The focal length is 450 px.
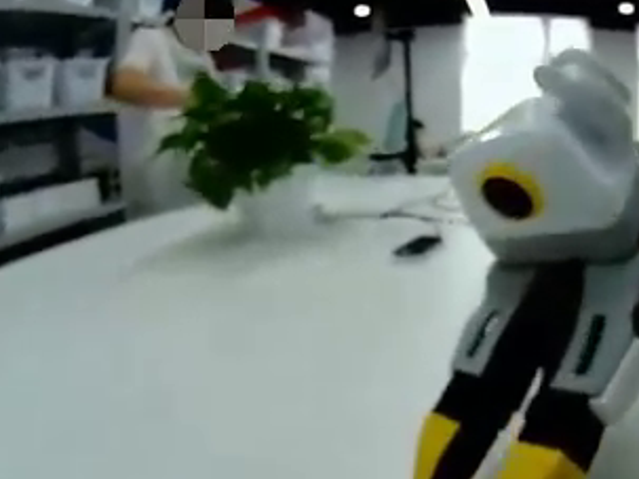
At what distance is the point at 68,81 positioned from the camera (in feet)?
6.222

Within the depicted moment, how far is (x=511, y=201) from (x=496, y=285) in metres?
0.056

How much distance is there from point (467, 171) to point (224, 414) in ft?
0.707

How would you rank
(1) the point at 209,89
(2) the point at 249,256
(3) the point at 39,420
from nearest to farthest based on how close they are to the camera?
(3) the point at 39,420
(2) the point at 249,256
(1) the point at 209,89

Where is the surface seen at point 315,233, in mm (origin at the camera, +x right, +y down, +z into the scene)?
(-8, -12, 833)

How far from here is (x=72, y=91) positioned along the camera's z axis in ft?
6.369

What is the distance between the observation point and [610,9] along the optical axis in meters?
3.951

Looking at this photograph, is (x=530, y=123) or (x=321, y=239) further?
(x=321, y=239)

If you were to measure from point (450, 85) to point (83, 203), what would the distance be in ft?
13.761

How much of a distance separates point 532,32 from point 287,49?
2871 millimetres

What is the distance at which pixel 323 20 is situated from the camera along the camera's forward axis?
4.652 meters

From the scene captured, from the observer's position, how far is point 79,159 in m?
2.579

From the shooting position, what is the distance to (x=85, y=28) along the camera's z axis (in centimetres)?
211.4

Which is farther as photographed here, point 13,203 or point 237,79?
point 237,79

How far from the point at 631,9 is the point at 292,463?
220.28 inches

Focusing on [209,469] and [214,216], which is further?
[214,216]

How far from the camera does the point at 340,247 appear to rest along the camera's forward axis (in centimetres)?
70.7

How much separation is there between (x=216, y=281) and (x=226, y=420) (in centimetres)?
31.8

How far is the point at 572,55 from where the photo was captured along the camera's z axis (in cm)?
14.9

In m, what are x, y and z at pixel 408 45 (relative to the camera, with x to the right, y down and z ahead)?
(0.413, -0.998, 2.107)

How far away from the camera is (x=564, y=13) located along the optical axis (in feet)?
14.024

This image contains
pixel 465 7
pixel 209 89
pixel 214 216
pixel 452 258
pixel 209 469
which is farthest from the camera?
pixel 465 7

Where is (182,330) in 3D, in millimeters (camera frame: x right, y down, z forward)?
(-137, 86, 424)
